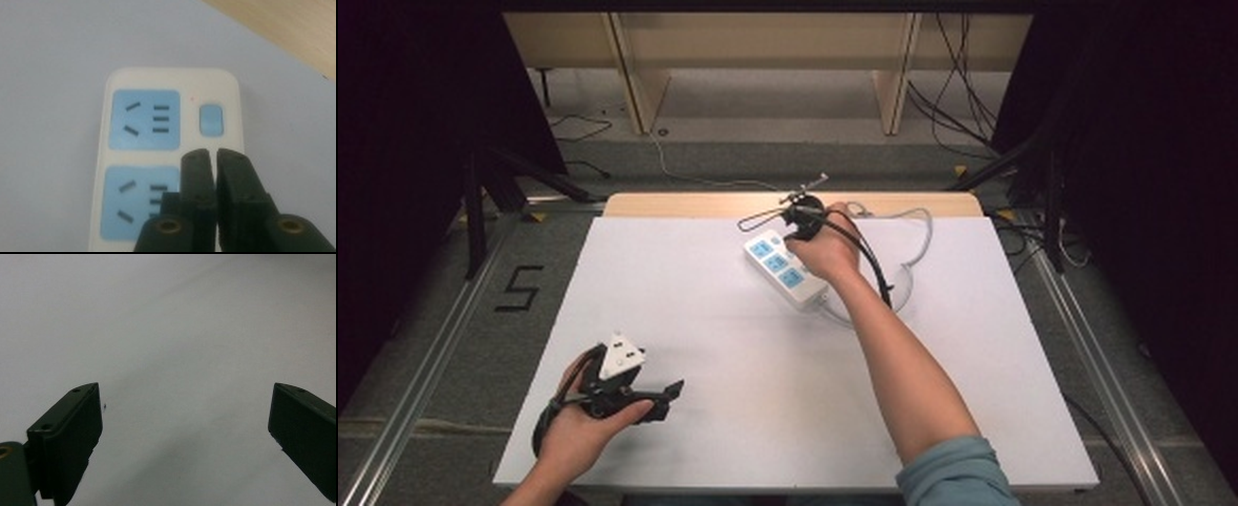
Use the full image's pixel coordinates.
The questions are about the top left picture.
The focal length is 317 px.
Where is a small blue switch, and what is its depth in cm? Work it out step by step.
Position in the image: (208, 121)
Opposite edges: (199, 119), (223, 119)
Span in the image = 223 - 199 = 24 px
True span ≈ 1.2 cm
Depth = focal length · true span / span in the image = 317 · 1.2 / 24 = 15.8 cm
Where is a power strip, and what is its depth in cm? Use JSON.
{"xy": [142, 118], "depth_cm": 15.9}
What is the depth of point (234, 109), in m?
0.164
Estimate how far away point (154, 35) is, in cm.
21.8
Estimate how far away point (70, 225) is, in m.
0.168
